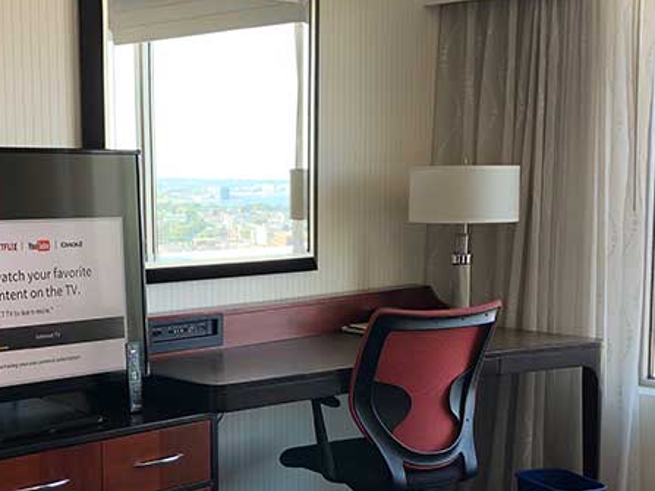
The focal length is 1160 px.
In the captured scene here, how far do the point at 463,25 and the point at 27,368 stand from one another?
2412 millimetres

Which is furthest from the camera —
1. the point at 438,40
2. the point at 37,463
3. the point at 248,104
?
the point at 438,40

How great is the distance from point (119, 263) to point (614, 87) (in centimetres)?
198

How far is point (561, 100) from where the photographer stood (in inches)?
170

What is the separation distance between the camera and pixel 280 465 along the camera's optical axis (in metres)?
4.09

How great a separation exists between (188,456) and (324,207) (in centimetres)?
140

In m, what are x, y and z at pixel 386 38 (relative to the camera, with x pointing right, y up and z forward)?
(0.22, 0.77, 4.48)

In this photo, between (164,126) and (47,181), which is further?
(164,126)

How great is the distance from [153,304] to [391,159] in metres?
1.30

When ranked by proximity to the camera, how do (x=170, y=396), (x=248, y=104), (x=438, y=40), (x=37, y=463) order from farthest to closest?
1. (x=438, y=40)
2. (x=248, y=104)
3. (x=170, y=396)
4. (x=37, y=463)

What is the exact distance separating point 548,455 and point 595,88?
53.3 inches

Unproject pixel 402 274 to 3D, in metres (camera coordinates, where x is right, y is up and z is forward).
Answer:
(0.29, -0.12, 4.61)

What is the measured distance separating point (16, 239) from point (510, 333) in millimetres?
2028

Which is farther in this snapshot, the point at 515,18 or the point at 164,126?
the point at 515,18

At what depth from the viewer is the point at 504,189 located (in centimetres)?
414

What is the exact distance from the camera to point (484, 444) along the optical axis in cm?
453

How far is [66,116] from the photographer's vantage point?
3.42m

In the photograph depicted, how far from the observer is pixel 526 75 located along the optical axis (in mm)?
4394

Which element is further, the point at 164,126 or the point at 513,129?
the point at 513,129

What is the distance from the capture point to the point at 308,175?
4.16 metres

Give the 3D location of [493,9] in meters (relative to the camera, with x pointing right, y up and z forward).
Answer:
(0.62, 0.89, 4.51)

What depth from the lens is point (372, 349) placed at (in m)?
3.29

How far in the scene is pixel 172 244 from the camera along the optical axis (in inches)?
146
